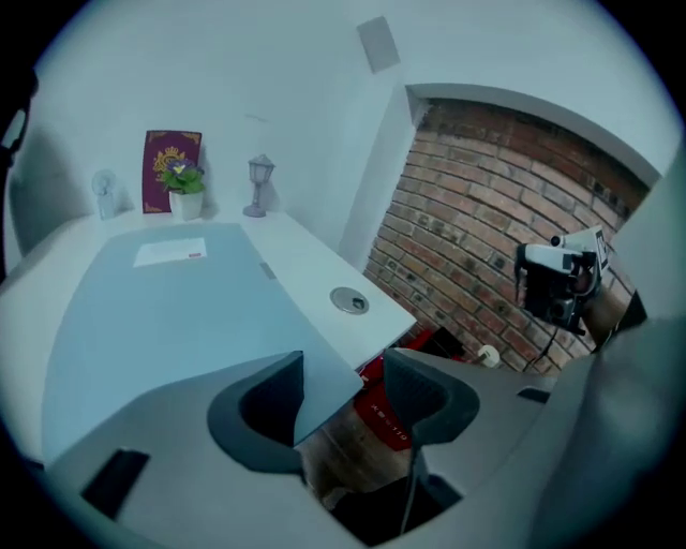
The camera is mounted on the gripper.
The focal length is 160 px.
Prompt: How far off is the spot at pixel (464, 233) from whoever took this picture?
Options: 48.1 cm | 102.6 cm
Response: 48.1 cm

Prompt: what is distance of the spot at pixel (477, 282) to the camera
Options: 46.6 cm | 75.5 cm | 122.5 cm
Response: 46.6 cm

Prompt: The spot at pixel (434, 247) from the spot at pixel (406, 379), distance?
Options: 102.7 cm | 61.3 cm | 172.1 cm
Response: 61.3 cm

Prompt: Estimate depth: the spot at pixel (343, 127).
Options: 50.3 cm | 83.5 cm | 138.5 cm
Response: 50.3 cm

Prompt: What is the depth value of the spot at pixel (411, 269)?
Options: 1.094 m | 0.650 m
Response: 0.650 m

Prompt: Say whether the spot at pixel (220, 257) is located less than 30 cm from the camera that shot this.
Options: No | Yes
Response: Yes

